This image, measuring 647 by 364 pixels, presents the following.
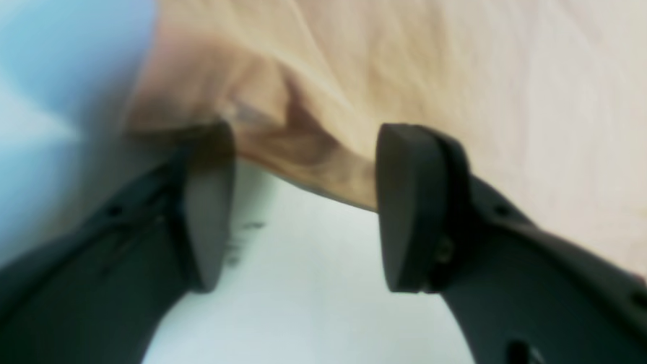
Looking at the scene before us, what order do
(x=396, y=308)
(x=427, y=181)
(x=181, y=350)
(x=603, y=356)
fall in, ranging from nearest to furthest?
(x=603, y=356), (x=427, y=181), (x=181, y=350), (x=396, y=308)

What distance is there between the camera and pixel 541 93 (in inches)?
8.34

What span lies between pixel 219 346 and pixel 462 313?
2.80 inches

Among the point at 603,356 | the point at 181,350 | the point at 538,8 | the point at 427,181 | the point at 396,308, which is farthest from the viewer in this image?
the point at 538,8

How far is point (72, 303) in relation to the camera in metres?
0.064

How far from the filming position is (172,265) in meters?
0.088

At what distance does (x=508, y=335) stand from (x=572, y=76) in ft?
0.672

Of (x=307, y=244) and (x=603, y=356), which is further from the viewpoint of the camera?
(x=307, y=244)

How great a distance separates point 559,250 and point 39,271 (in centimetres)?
8.5

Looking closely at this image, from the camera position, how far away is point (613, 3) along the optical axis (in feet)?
0.794

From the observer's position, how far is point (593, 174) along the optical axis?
24.4 centimetres

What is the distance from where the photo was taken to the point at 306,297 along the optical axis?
13.2cm

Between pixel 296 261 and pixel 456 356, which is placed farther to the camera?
pixel 456 356

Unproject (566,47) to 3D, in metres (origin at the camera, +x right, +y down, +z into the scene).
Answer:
(0.135, -0.075, 0.219)

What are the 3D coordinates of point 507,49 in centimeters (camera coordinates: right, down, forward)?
(9.0, -6.5, 19.2)

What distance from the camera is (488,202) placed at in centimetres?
8.4

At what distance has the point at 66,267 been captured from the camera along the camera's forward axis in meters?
0.063

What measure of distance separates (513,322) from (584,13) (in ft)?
0.742

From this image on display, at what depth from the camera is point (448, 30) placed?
0.169 metres

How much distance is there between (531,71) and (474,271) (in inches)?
6.35

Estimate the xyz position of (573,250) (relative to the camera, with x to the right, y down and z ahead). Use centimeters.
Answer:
(4.2, 1.2, 6.8)

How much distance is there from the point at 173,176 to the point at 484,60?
157 mm

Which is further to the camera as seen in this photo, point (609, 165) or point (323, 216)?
point (609, 165)
